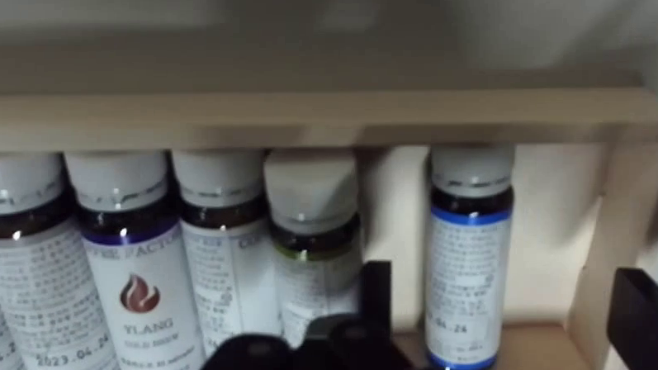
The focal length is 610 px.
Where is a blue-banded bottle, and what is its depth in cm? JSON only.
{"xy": [470, 278], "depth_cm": 16.6}
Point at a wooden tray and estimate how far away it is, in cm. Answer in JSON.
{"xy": [573, 108], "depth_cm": 15.1}
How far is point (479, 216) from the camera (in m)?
0.155
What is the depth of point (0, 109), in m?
0.139
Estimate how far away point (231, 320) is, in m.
0.160
